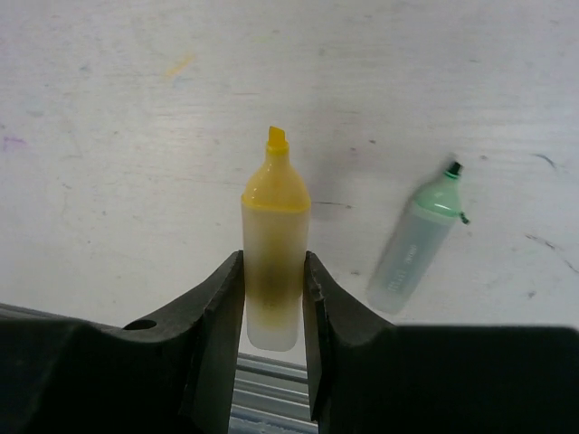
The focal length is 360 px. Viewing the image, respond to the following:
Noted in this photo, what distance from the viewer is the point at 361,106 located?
17.4 cm

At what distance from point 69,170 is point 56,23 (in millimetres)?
98

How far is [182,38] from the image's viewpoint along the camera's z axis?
0.596ft

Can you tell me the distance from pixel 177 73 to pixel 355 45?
96 mm

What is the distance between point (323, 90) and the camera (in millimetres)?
175

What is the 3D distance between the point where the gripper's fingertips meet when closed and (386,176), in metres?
0.08

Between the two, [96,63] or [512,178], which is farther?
[96,63]

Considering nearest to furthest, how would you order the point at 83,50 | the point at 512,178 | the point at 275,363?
the point at 512,178, the point at 83,50, the point at 275,363

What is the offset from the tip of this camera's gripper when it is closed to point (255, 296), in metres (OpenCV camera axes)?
(-0.007, 0.013, -0.008)

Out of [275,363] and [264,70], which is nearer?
[264,70]

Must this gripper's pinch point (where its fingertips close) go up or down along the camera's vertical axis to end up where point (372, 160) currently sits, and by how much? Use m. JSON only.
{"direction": "up", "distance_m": 0.049}

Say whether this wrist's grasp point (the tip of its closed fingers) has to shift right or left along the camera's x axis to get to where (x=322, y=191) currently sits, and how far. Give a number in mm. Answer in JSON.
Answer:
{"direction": "right", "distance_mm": 25}

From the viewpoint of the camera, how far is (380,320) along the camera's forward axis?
0.08 metres

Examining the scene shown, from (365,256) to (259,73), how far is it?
0.401 ft

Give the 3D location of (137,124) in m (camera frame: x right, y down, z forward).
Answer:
(-0.093, -0.060, 0.217)

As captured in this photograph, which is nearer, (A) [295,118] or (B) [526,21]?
(B) [526,21]

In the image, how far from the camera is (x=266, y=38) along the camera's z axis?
0.17 metres

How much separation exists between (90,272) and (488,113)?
0.32 m

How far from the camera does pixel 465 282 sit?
0.21m

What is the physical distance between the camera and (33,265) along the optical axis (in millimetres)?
332

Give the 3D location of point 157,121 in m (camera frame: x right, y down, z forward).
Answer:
(-0.079, -0.061, 0.212)

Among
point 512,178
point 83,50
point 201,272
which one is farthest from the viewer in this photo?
point 201,272

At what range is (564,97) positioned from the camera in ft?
0.49

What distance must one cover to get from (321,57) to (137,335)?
5.91 inches

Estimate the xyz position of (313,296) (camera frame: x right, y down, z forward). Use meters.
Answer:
(0.007, 0.021, 0.100)

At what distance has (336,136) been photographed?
0.18 m

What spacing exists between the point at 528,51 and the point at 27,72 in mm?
275
